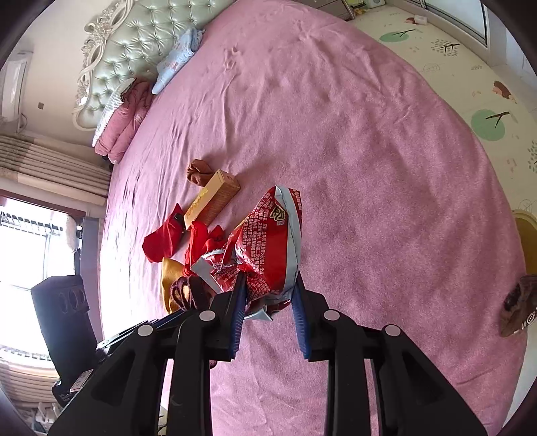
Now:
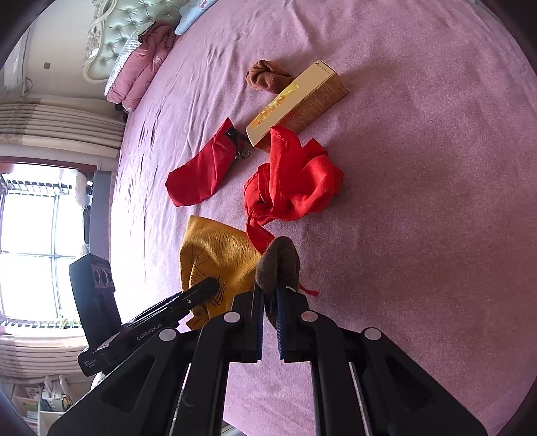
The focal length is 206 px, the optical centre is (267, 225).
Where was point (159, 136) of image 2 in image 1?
[138, 200]
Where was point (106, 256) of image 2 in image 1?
[96, 295]
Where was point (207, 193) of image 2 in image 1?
[168, 254]
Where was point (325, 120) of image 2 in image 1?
[226, 210]
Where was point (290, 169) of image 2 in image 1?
[198, 248]
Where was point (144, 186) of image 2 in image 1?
[128, 241]
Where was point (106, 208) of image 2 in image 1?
[95, 253]
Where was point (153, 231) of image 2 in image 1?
[136, 278]
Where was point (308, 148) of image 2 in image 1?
[212, 232]
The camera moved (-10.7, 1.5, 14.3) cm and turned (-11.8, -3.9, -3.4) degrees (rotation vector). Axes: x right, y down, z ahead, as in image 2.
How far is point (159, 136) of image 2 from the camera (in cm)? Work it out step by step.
Same point in image 1: (138, 200)
Lens distortion: too large to triangulate
Estimated depth ≈ 55.7 cm
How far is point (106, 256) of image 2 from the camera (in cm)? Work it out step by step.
Same point in image 1: (96, 295)
Lens distortion: too large to triangulate
Estimated depth ≈ 144.5 cm
